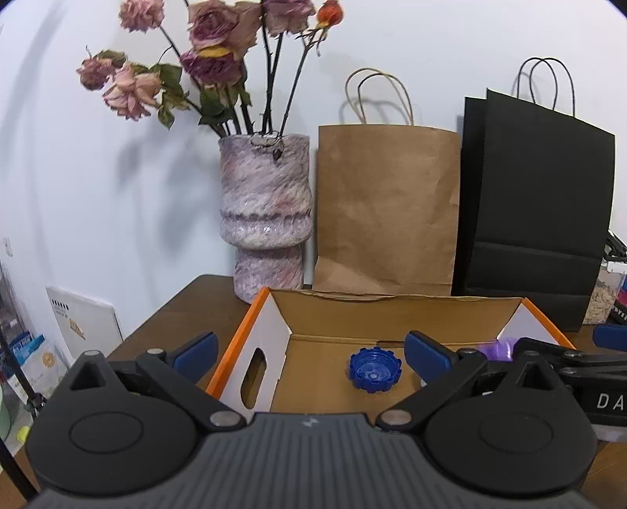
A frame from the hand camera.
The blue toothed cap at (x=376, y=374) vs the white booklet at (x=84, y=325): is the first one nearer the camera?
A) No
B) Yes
B
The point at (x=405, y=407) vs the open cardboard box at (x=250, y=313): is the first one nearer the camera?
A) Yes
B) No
A
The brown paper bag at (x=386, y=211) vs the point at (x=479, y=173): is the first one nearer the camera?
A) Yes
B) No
B
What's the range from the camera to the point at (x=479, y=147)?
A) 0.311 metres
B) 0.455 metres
A
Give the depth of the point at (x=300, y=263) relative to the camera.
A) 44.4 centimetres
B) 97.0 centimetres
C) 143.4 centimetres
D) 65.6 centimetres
A
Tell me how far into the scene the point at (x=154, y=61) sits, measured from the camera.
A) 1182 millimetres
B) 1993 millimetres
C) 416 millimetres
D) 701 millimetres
C
